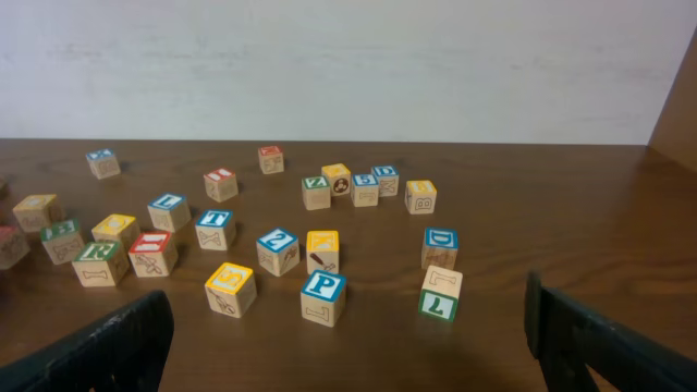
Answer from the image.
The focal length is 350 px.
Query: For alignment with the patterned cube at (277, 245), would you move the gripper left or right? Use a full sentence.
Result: The patterned cube at (277, 245) is positioned to the gripper's left.
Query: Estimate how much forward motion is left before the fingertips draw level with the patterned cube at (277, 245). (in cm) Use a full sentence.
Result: The gripper's remaining advance to be level with the patterned cube at (277, 245) is 21.1 cm.
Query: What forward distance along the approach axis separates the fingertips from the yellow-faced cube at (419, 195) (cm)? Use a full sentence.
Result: Along the tool axis, the yellow-faced cube at (419, 195) sits beyond the tool tip by 31.5 cm.
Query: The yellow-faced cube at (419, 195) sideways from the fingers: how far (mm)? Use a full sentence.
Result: The horizontal offset in the image from the tool tip to the yellow-faced cube at (419, 195) is 87 mm to the right.
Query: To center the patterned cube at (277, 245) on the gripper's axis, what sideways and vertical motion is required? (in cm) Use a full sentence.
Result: It's 6.5 cm to the left and 11.1 cm down in the gripper's frame.
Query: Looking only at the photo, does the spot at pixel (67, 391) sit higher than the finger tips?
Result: No.
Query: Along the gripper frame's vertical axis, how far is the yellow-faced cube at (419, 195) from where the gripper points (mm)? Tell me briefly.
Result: Go 106 mm down.
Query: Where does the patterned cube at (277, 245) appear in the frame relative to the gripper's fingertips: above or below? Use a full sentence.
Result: In the frame, the patterned cube at (277, 245) is above the gripper's fingertips.
